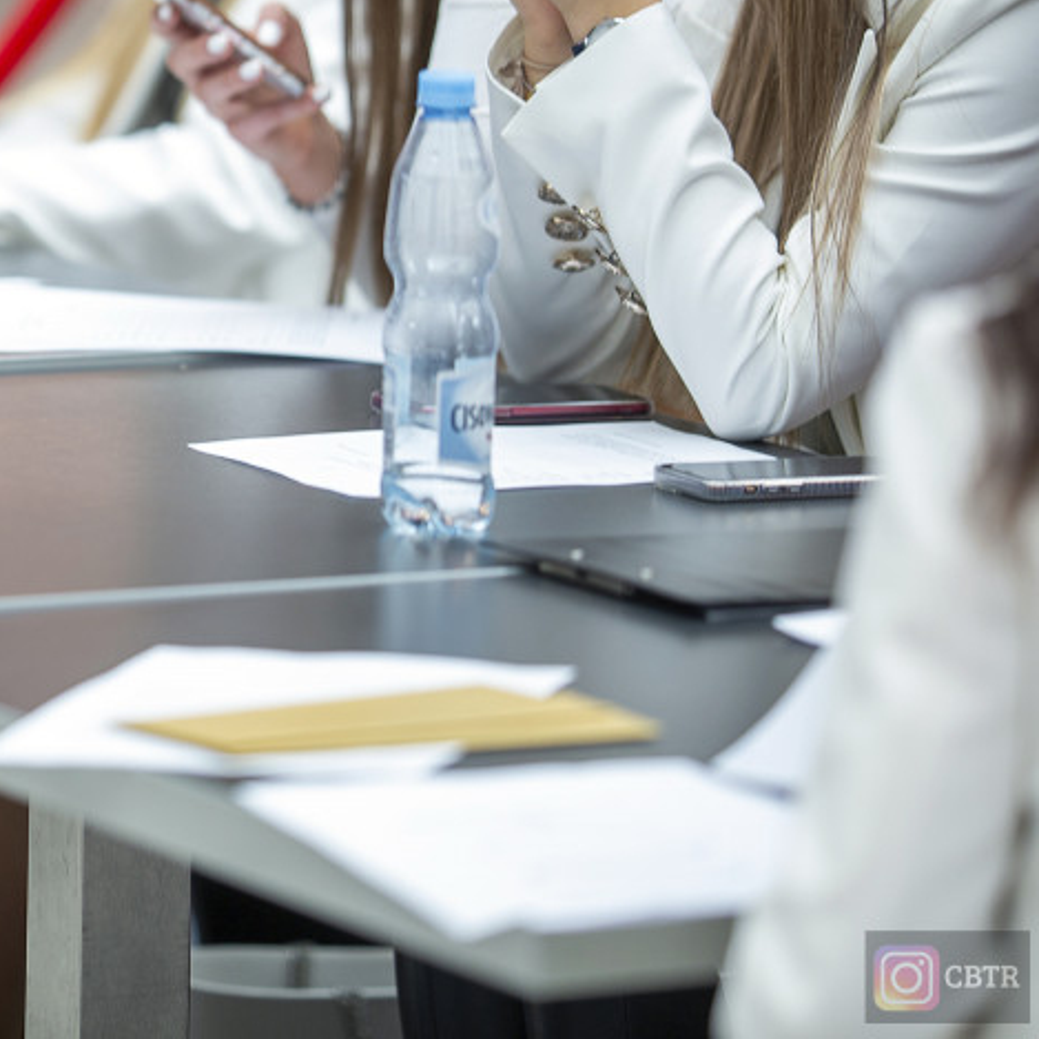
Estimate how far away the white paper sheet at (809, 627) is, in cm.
604.4
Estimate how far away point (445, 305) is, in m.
6.232
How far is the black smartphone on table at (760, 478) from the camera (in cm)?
632.6
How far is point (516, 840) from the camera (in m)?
5.791
